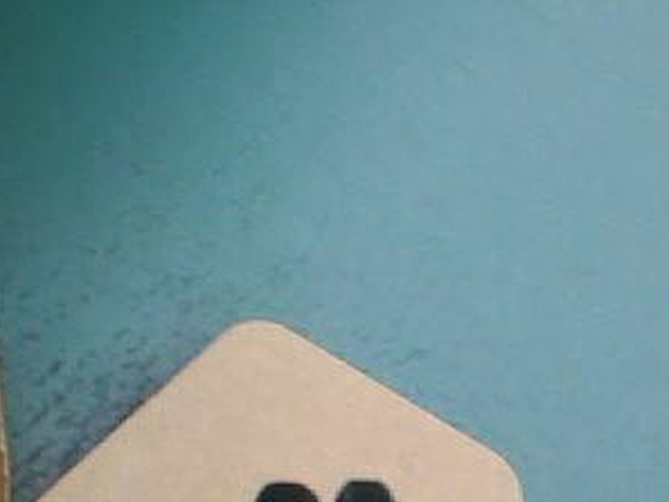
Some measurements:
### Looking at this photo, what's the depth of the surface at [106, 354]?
38.5cm

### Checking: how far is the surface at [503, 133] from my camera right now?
45.4cm

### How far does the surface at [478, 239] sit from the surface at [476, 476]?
9.2cm

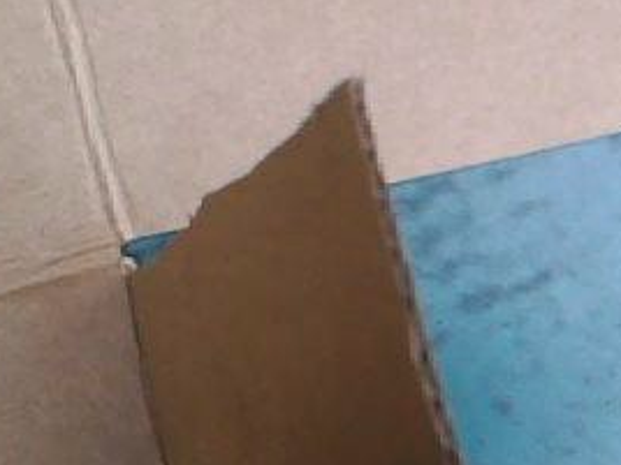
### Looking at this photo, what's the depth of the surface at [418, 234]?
18.0cm

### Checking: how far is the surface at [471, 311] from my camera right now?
18.1cm

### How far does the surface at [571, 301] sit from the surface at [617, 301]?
0.8cm

